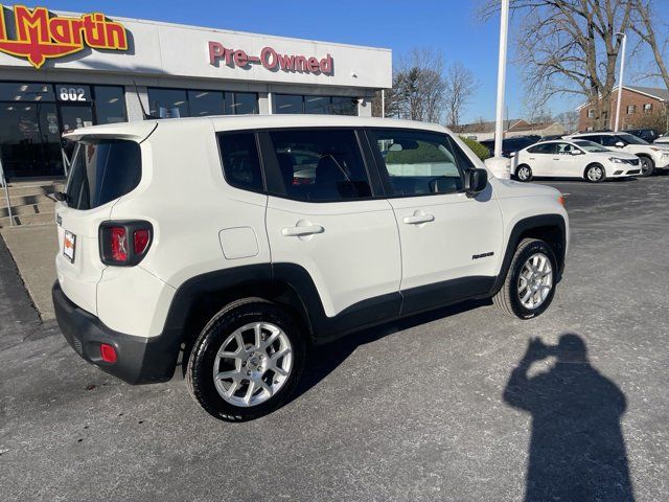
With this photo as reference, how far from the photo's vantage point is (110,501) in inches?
91.3

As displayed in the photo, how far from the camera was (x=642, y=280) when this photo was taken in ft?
18.2

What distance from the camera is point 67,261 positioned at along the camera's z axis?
304 cm

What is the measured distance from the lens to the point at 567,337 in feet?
13.2

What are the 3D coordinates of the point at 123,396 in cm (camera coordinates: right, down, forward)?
(-143, 99, 330)

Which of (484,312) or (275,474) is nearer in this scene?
(275,474)

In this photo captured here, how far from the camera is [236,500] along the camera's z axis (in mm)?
2303

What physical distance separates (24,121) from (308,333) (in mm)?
13553

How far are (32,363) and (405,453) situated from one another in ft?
10.1

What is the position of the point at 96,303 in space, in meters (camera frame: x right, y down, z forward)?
(-1.31, 0.29, 2.67)

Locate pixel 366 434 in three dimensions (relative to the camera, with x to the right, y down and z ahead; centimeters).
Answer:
(18, 105, 278)

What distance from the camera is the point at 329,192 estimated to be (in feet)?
10.4

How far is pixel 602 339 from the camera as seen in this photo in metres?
3.97

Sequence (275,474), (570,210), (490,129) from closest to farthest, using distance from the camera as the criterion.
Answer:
(275,474) < (570,210) < (490,129)

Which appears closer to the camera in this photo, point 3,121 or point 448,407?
point 448,407

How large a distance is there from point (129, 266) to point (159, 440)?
3.43 ft

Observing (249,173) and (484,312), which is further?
(484,312)

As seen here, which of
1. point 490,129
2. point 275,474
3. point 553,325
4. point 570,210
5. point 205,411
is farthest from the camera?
point 490,129

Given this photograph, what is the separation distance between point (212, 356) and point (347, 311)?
0.93 meters

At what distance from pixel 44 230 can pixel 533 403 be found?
31.1 ft

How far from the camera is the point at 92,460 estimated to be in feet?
8.64

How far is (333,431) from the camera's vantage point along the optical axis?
2822mm

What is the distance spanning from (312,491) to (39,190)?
11613 millimetres
